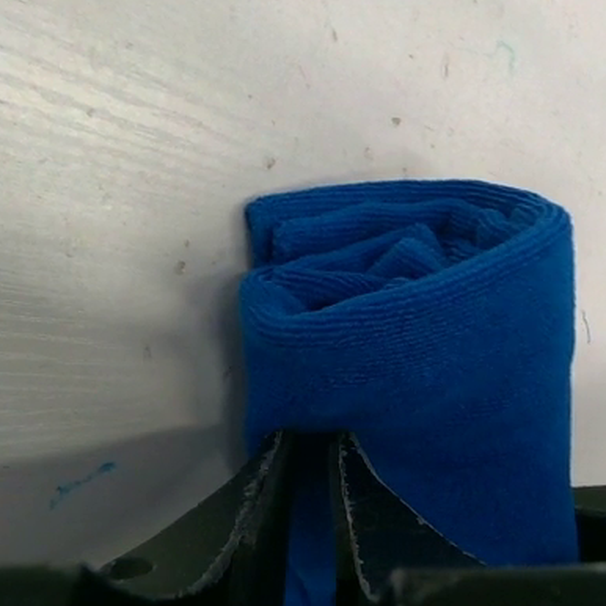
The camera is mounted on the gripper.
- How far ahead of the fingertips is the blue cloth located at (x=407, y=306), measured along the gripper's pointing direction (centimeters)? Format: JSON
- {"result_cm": 1.0}
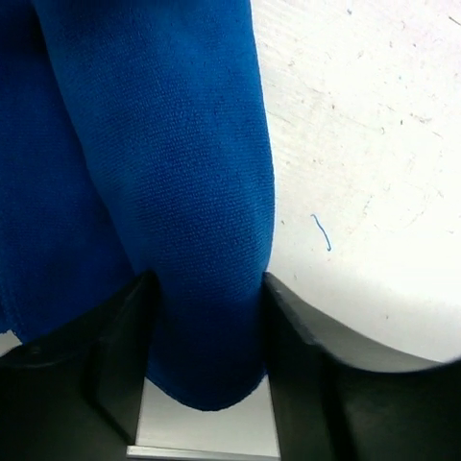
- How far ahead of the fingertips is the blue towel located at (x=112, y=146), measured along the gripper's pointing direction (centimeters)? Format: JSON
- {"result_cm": 2.2}
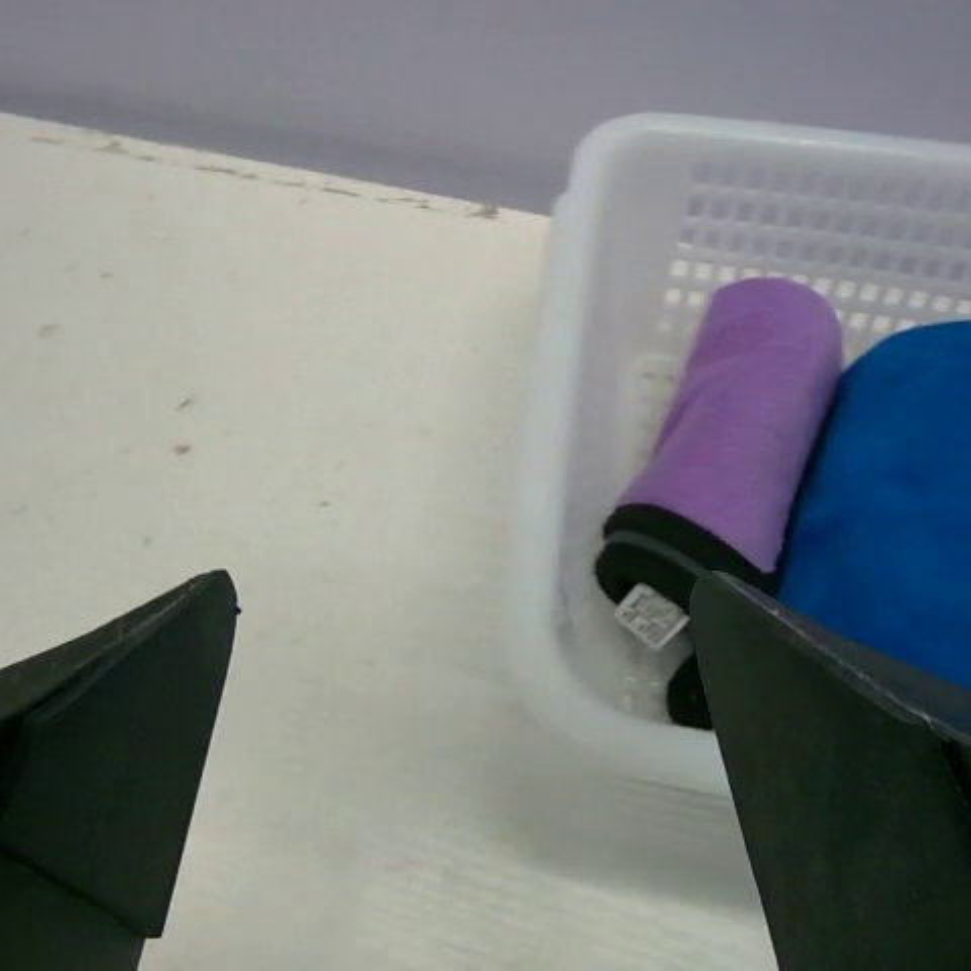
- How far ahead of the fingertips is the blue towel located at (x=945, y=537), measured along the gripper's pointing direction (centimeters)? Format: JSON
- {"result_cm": 6.5}
